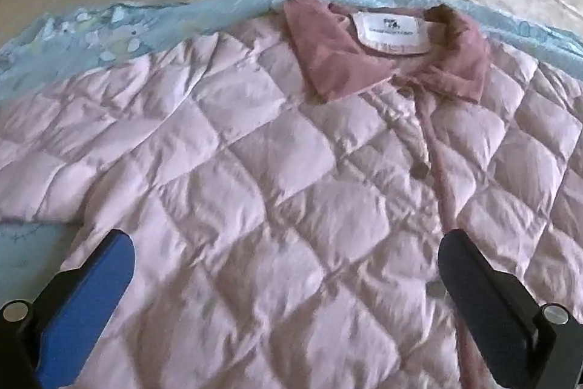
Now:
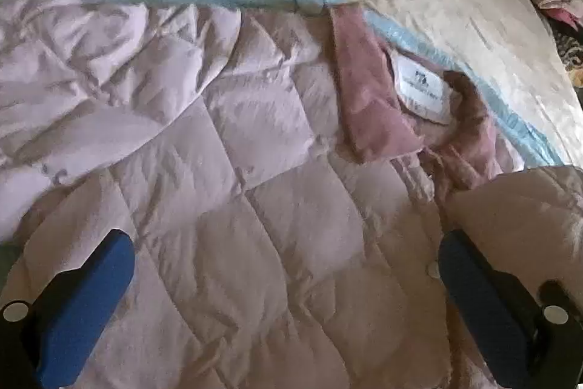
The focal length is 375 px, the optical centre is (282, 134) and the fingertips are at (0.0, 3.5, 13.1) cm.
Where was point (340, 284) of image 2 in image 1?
[310, 194]
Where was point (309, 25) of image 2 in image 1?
[273, 20]
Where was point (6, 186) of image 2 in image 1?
[67, 177]
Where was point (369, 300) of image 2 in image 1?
[339, 203]
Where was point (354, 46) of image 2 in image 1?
[305, 20]
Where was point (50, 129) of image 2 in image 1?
[92, 141]
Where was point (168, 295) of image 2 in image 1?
[168, 218]
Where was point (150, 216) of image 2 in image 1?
[156, 174]
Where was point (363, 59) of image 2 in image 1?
[316, 26]
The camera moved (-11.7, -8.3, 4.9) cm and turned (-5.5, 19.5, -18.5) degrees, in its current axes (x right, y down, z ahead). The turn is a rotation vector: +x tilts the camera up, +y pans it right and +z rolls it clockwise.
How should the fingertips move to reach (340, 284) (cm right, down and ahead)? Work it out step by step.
In image 1: (310, 194)
Lens distortion: small
Without the rotation = (310, 194) rotated by (5.5, -19.5, 18.5) degrees = (167, 144)
Disparity in x = 167 - 340 = -173 px
Pixels from centre = 167 - 282 = -115 px
Depth = (focal length * move right - pixels from centre * move ahead) / disparity = (375 * (-11.7) - (-115) * 4.9) / (-173) = (-4387.5 - (-563.5)) / (-173) = -3824 / (-173) = 22.1 cm
Right of the camera: about 3.7 cm
Down from the camera: about 9.4 cm
From the fingertips = (right, down, depth) - fingertips = (3.7, 9.4, 22.1) - (0.0, 3.5, 13.1) = (3.7, 5.9, 9.0) cm
If I closed now, would that point be between the fingertips? no
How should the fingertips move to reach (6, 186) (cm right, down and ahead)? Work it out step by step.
In image 1: (67, 177)
Lens distortion: noticeable, but triangulation still works here
Without the rotation = (67, 177) rotated by (5.5, -19.5, 18.5) degrees = (-151, 30)
Disparity in x = -151 - 6 = -157 px
Pixels from centre = -151 - 282 = -433 px
Depth = (focal length * move right - pixels from centre * move ahead) / disparity = (375 * (-11.7) - (-433) * 4.9) / (-157) = (-4387.5 - (-2121.7)) / (-157) = -2265.8 / (-157) = 14.4 cm
Right of the camera: about -13.4 cm
Down from the camera: about 2.5 cm
From the fingertips = (right, down, depth) - fingertips = (-13.4, 2.5, 14.4) - (0.0, 3.5, 13.1) = (-13.4, -1.0, 1.3) cm
If I closed now, would that point be between the fingertips? no
